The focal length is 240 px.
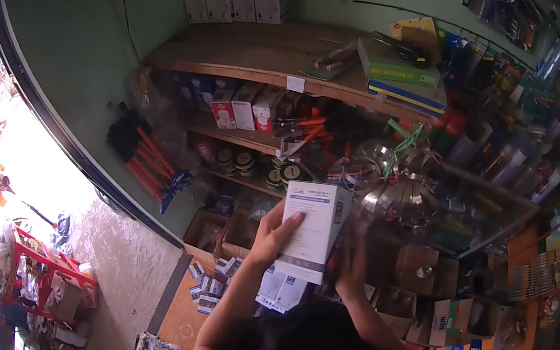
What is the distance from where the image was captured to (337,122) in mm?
885

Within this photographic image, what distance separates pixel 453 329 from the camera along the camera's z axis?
0.77 m

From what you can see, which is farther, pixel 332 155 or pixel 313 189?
pixel 332 155

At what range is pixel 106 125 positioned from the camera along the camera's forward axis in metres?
0.74

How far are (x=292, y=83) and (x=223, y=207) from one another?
1.11 meters

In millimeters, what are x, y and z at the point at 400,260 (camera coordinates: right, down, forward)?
(758, 547, 1306)

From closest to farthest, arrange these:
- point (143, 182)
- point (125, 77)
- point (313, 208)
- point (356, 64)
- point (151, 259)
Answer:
1. point (313, 208)
2. point (356, 64)
3. point (125, 77)
4. point (143, 182)
5. point (151, 259)

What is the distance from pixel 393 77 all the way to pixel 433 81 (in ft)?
0.37

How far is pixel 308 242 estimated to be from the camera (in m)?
0.42

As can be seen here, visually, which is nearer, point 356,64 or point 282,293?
point 356,64

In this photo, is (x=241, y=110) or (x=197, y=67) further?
(x=241, y=110)

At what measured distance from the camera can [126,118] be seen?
75.8 cm

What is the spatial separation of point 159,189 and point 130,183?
0.542 feet

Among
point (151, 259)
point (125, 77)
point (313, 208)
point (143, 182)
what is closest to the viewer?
point (313, 208)

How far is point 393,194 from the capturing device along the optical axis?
622 mm

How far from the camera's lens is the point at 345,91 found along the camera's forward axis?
0.55 meters

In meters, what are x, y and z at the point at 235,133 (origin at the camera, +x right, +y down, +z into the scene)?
(-0.186, -0.174, 0.977)

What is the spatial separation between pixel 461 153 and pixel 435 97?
1.235 ft

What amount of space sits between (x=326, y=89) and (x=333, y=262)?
0.41 metres

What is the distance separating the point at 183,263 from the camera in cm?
159.5

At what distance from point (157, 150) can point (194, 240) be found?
2.815 feet

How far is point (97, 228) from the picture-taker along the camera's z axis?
5.830ft

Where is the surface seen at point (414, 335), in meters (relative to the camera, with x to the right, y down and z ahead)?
(0.837, 1.027, 1.080)
